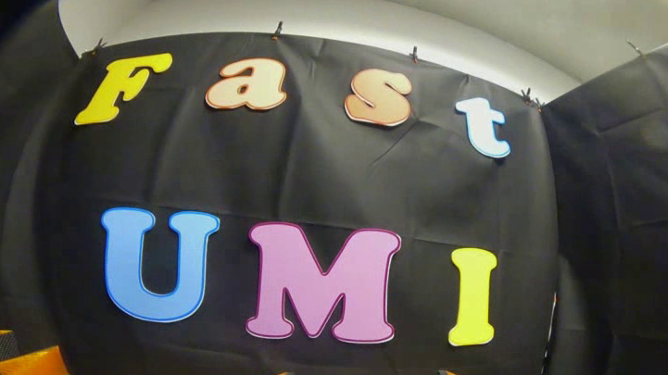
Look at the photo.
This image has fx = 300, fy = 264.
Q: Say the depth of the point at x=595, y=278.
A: 0.654 m
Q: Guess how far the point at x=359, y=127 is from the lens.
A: 0.858 m
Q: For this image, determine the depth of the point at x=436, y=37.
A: 2.146 m
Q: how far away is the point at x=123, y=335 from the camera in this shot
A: 0.540 m
